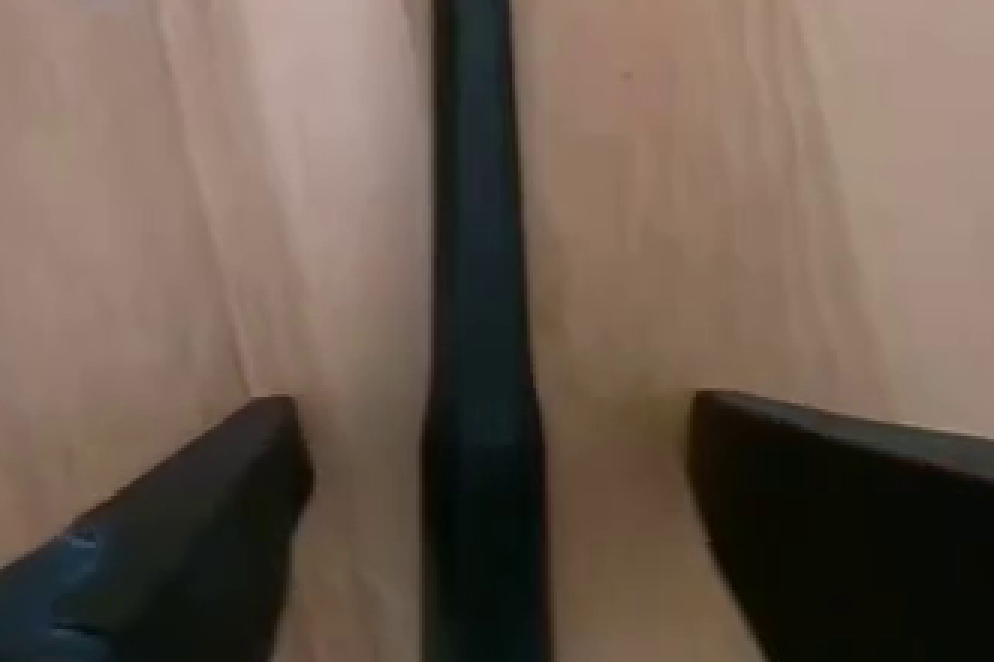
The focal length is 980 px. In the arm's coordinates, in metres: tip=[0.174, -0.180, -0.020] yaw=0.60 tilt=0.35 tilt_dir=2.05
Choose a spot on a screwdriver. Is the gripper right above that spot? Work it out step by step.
Screwdriver: pixel (486, 501)
Spot straight below the gripper: (493, 444)
Gap right in the image ~ -0.002 m
Gap up in the image ~ -0.003 m
Image right, in the arm's axes = (cos(yaw), sin(yaw)) = (cos(0.60), sin(0.60)) = (0.825, 0.565)
Image up, in the arm's axes = (-sin(yaw), cos(yaw)) = (-0.565, 0.825)
Move = gap right * image right + gap up * image up = -0.002 * (0.825, 0.565) + (-0.003) * (-0.565, 0.825) = (0.000, -0.004) m
Target = tip + move = (0.174, -0.180) + (0.000, -0.004) = (0.174, -0.184) m
Length of the move = sqrt(0.000**2 + (-0.004)**2) = 0.004 m
Lined up (within 0.02 m)? 0.004 < 0.02, so yes
